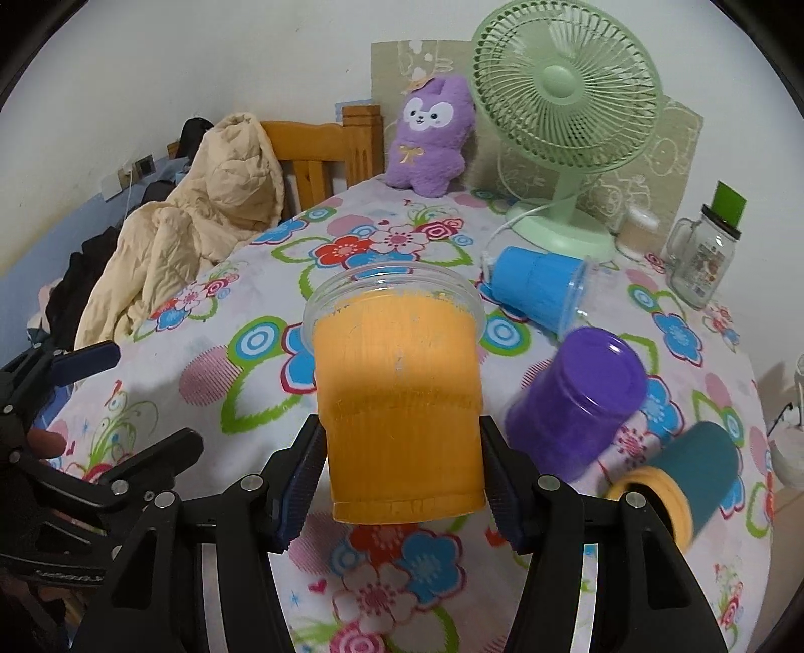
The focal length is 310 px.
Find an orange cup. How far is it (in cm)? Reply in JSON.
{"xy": [399, 396], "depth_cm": 8.8}
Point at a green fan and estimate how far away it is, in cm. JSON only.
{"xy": [562, 101], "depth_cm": 19.9}
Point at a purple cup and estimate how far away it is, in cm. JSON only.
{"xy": [577, 402], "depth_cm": 11.8}
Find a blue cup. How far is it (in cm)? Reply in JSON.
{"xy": [540, 289], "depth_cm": 22.0}
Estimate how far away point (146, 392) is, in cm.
20.0
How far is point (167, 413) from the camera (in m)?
0.189
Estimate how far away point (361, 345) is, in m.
0.095
